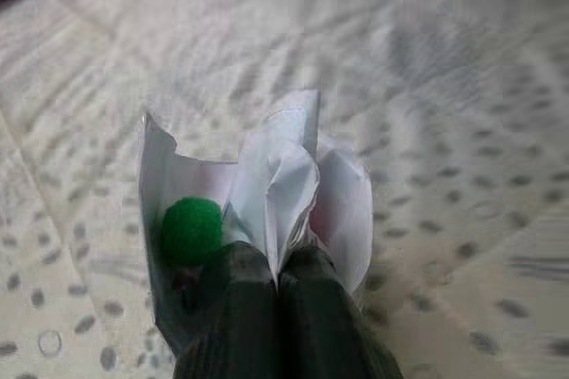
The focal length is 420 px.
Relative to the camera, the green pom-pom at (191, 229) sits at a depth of 10.2cm.
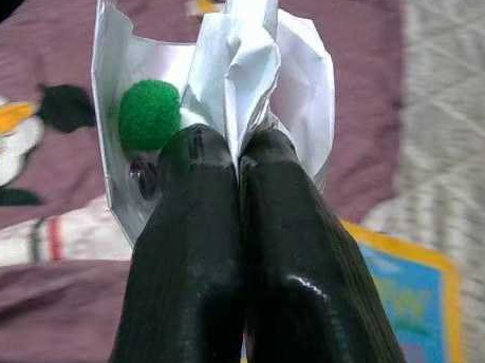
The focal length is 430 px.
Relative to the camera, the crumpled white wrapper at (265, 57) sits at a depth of 8.8cm.
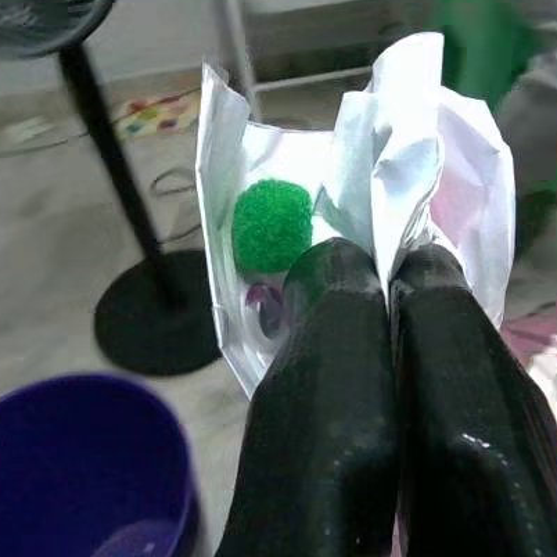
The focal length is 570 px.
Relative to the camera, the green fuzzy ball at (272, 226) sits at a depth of 11.2cm.
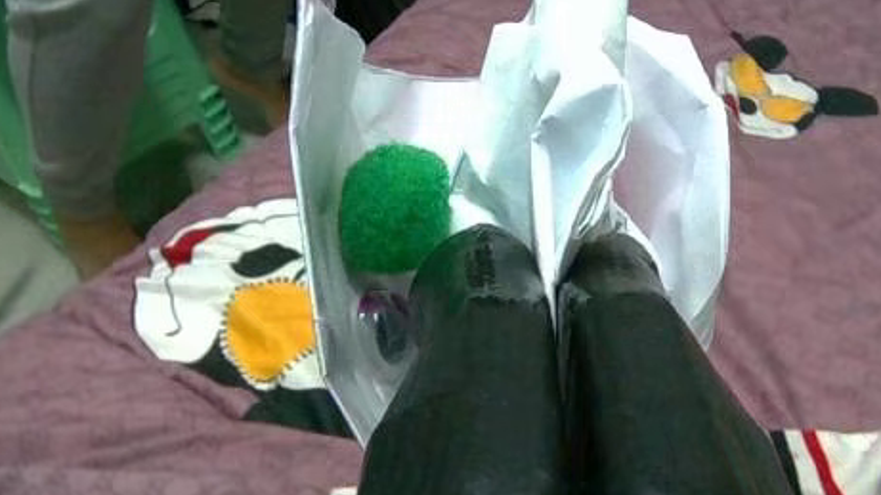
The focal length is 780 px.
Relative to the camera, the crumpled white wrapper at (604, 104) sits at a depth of 8.6cm.
